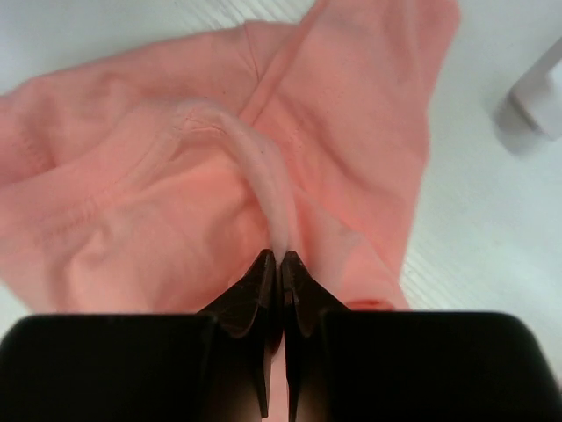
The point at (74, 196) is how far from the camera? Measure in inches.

6.2

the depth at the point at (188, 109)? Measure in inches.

6.1

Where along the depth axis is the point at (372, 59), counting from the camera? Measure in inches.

6.4

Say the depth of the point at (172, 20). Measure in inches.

6.7

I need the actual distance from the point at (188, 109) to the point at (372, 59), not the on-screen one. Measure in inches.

3.5

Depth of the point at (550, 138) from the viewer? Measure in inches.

7.0

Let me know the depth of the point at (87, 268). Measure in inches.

6.1

